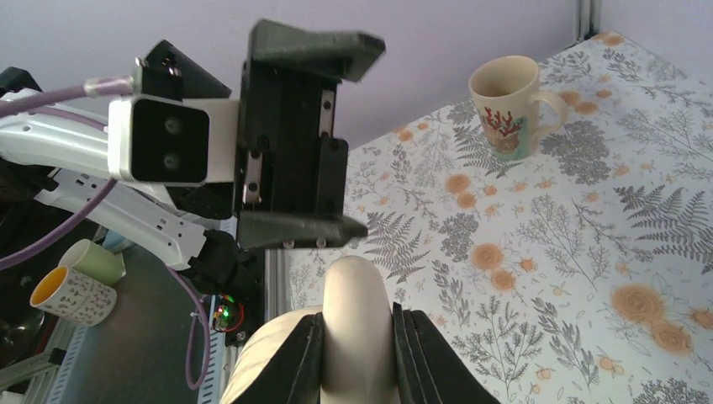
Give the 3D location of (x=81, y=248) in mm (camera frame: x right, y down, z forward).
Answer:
(-614, 96, 793)

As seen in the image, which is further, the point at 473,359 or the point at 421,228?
the point at 421,228

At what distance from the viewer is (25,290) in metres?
2.83

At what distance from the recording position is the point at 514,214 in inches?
20.65

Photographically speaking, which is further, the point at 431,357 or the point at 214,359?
the point at 214,359

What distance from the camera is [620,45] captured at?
0.63m

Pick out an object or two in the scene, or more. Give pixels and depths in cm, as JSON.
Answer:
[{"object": "handle", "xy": [357, 327], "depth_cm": 8.3}]

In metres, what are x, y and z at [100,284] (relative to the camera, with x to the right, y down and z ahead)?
(-0.559, 0.173, 0.775)

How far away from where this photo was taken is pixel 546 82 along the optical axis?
65.6 cm

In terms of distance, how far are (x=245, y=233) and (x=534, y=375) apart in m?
0.37

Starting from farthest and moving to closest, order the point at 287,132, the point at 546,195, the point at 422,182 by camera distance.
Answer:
the point at 422,182 → the point at 546,195 → the point at 287,132

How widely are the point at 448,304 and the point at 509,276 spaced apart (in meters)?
0.09

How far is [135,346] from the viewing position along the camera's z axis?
68.5cm

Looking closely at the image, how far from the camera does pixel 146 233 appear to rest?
0.48 metres

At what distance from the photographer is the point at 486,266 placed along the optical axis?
496 mm

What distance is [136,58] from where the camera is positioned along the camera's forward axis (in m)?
0.63

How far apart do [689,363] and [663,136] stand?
30.8 cm

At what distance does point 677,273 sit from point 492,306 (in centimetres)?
20.1
